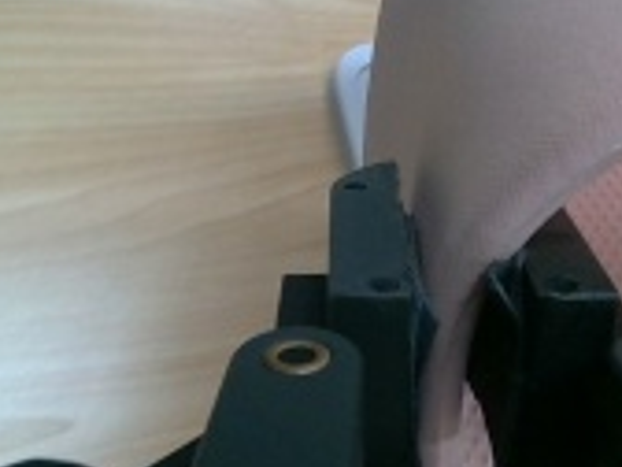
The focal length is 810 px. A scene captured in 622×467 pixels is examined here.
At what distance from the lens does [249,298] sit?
303 millimetres

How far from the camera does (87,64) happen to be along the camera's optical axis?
314mm

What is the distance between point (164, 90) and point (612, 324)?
0.874 feet

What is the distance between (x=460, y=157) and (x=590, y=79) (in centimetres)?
1.7

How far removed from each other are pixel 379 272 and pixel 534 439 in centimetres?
2.4

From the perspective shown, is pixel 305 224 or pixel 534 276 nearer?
pixel 534 276

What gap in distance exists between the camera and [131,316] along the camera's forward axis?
0.940ft

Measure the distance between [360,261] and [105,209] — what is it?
22.6 cm

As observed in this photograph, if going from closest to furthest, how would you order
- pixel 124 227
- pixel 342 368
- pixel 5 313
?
pixel 342 368 → pixel 5 313 → pixel 124 227

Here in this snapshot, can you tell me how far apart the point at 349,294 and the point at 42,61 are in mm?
262

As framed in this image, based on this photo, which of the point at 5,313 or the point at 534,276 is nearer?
the point at 534,276

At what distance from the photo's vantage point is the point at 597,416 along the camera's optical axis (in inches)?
3.09

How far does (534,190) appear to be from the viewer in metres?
0.081

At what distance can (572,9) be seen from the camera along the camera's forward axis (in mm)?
81

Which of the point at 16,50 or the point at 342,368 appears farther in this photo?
the point at 16,50

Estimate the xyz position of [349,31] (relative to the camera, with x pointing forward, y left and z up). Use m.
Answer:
(0.360, -0.018, 0.091)

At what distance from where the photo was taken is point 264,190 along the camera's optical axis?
1.049ft

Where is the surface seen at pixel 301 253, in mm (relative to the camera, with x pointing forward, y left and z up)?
(316, 3, -8)

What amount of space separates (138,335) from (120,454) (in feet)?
0.132

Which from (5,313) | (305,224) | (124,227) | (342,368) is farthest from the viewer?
(305,224)

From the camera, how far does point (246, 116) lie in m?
0.329

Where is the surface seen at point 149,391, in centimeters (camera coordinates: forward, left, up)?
(28.0, 5.5, -5.4)

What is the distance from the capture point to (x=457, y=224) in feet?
0.288
